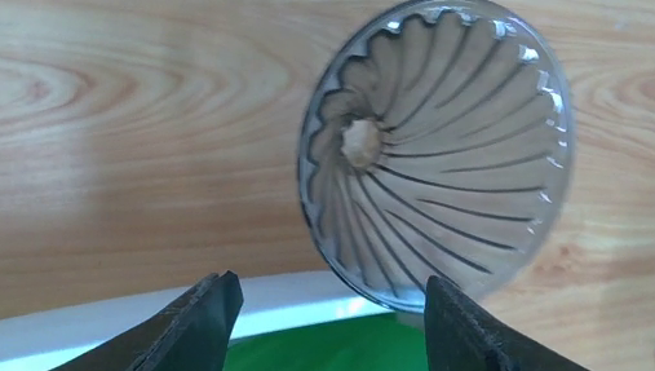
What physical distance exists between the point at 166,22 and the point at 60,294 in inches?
5.01

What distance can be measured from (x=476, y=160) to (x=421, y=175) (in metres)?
0.03

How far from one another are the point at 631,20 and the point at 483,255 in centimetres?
17.8

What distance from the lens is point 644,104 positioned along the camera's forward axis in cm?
32.1

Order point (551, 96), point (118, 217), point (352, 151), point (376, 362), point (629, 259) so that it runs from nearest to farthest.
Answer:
point (551, 96), point (376, 362), point (118, 217), point (352, 151), point (629, 259)

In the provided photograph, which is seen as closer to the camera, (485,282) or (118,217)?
(485,282)

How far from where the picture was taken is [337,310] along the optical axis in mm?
197

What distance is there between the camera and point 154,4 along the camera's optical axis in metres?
0.23

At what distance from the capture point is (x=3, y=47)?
0.22 meters

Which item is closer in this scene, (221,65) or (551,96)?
(551,96)

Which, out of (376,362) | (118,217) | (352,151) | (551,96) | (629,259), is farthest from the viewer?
(629,259)

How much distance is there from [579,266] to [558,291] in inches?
0.77

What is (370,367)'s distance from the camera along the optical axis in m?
0.22

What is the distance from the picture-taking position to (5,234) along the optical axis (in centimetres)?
23.3

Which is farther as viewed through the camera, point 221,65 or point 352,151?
point 352,151

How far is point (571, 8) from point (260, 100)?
0.17 m

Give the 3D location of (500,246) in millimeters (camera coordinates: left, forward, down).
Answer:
(-68, 216, 24)

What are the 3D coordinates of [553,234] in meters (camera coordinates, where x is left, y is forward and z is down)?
(-0.132, 0.324, 0.029)

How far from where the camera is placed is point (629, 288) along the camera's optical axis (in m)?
0.35

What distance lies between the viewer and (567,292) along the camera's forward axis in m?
0.34

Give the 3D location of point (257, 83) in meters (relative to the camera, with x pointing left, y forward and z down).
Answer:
(0.031, 0.251, -0.045)

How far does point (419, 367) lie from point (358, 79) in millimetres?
120

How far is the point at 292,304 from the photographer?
195mm
